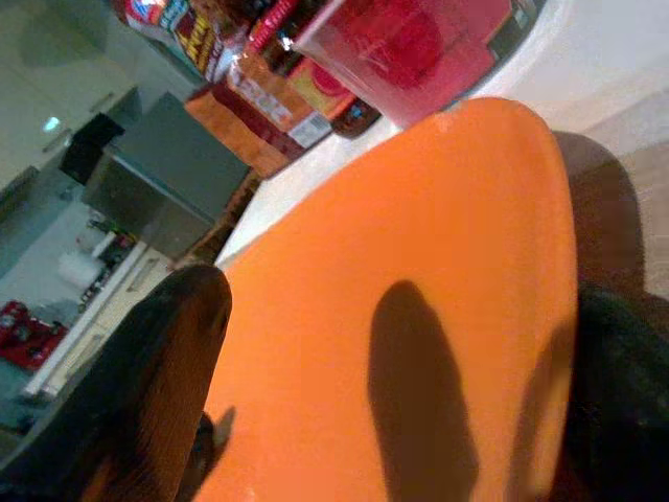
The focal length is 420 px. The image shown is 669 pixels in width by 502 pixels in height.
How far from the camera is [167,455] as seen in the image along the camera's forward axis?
0.069 metres

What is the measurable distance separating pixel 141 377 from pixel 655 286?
0.332 feet

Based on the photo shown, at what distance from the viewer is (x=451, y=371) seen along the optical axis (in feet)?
0.299

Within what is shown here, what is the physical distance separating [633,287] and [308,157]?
0.370 m

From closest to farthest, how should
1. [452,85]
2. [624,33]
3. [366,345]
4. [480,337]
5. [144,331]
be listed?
[144,331] → [480,337] → [366,345] → [624,33] → [452,85]

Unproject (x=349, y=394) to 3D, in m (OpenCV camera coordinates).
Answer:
(0.004, 0.041, 0.115)

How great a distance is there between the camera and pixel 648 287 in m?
0.090

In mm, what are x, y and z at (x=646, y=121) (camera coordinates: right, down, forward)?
(90, -36, 120)

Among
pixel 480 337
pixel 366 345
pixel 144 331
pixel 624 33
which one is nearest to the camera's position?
pixel 144 331

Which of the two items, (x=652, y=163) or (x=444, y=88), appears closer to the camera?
(x=652, y=163)

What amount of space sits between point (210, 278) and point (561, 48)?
189 mm

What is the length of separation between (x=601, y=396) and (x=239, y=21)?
397 mm

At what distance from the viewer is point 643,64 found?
0.139 m

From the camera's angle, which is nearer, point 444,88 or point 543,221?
point 543,221

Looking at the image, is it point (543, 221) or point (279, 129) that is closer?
point (543, 221)

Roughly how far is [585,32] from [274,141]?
12.68 inches

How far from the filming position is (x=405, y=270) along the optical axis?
0.125 m

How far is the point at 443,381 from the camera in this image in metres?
0.091

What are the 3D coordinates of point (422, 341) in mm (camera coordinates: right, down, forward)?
(22, 23, 104)

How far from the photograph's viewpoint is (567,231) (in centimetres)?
7.8

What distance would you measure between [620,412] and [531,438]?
0.014 m

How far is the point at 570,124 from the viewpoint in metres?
0.148

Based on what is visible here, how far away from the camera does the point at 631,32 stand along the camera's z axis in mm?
154
